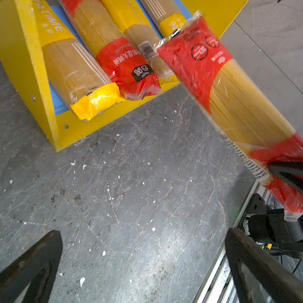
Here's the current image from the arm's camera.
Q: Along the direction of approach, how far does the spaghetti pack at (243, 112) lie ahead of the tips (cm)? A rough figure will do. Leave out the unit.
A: 14
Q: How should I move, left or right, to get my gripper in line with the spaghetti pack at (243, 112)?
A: right
